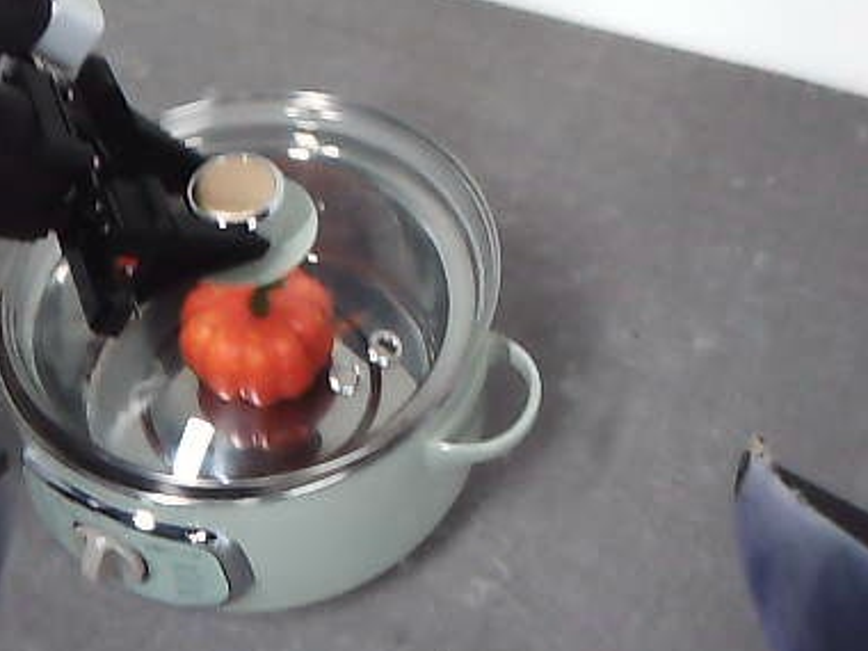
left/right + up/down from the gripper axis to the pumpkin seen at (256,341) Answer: 6.1 cm to the left, then 14.5 cm down
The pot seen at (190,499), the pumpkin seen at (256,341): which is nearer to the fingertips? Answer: the pot
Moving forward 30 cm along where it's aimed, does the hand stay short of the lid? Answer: yes
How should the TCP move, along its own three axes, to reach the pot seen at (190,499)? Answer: 7.8 cm to the left, then 16.8 cm down, then 25.2 cm forward
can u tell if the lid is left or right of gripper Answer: right
